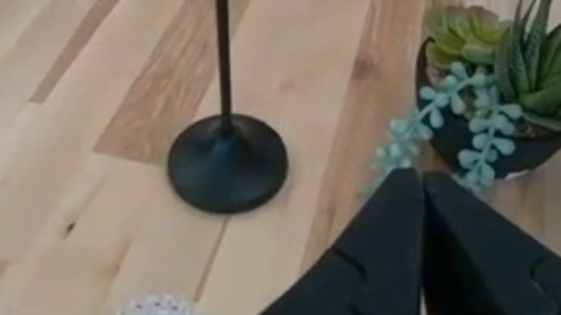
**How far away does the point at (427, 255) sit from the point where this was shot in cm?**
8.8 centimetres

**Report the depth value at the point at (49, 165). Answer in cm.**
37.1 centimetres

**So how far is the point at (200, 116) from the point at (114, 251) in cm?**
10.0 centimetres

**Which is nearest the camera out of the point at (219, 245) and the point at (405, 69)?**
The point at (219, 245)

